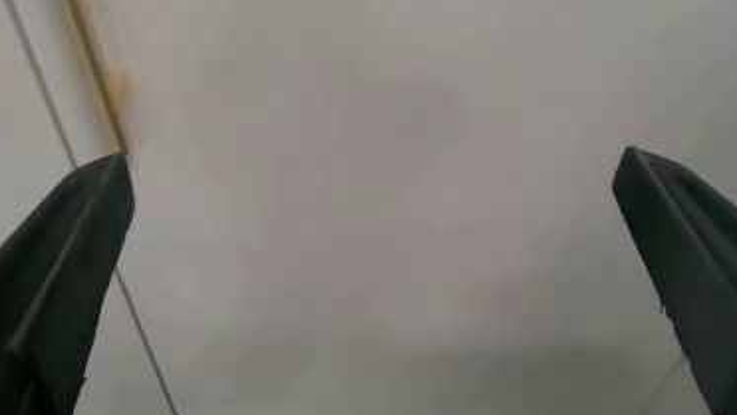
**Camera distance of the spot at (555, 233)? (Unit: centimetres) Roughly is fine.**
40 centimetres.

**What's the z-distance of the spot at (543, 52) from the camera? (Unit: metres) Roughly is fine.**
0.30 metres.

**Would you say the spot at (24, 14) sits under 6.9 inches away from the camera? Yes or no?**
No.

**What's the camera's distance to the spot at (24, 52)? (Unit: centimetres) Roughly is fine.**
28 centimetres.

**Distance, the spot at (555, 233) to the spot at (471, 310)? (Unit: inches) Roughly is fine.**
3 inches.

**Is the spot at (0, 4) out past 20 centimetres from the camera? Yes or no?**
Yes.

